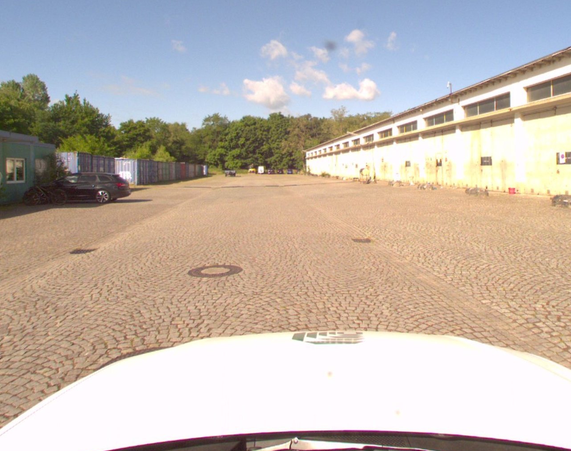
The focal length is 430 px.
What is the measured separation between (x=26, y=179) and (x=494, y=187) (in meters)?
23.4

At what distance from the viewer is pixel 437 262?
7029mm

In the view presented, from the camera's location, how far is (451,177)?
26120 mm

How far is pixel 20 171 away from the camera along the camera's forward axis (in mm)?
23600

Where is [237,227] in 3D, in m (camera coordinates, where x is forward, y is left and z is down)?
(11.64, 1.18, 0.01)

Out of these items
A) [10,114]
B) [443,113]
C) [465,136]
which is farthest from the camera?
[10,114]

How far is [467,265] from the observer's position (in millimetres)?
6609

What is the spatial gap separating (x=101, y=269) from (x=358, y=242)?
195 inches

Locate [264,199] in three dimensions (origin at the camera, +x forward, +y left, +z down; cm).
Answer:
(2162, 94, -132)

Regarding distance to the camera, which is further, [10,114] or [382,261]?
[10,114]

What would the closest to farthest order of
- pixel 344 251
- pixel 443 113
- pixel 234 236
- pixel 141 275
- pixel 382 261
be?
pixel 141 275 → pixel 382 261 → pixel 344 251 → pixel 234 236 → pixel 443 113

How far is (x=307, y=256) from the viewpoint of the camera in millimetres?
7605

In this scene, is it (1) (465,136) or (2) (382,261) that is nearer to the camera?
(2) (382,261)

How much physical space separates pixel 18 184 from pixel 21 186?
1.13 feet

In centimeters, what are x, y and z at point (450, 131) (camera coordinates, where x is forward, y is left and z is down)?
(2574, -1040, -579)

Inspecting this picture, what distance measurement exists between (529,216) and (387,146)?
94.2 feet

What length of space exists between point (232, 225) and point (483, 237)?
6302 mm

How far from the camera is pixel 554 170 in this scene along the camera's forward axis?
16608 millimetres

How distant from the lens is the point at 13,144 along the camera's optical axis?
20.9 metres

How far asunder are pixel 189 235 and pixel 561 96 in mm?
14469

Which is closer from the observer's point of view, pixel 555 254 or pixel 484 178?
pixel 555 254

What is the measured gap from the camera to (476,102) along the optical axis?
2230 centimetres

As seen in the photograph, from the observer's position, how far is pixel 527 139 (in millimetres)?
18137
